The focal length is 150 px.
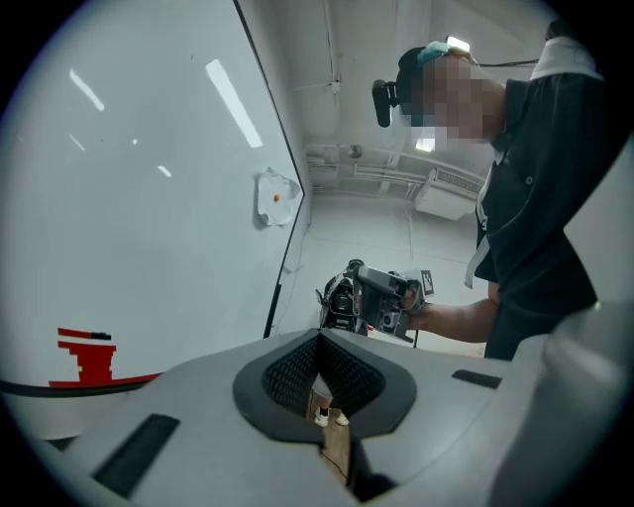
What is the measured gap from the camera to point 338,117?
1.434 meters

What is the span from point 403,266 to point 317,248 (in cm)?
137.1

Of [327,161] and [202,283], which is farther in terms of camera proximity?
[327,161]

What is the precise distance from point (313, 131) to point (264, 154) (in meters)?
1.739

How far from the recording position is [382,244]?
2252 mm

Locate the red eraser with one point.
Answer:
(89, 357)

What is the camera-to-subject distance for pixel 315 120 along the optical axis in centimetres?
149.7

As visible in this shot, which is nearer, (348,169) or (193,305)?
(193,305)

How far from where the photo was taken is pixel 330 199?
265.5 cm

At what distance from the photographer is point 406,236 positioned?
224.2cm

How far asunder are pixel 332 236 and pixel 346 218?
412mm

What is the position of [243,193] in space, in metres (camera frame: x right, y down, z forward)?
(-0.223, -0.180, 0.404)

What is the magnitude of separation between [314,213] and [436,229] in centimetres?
218.7

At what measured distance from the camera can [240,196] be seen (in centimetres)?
39.4

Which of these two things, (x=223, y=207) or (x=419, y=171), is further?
(x=419, y=171)

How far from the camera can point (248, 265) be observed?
0.490m

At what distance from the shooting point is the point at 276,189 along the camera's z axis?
1.890 feet

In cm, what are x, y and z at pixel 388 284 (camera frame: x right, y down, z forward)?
(12.0, 5.3, 23.6)
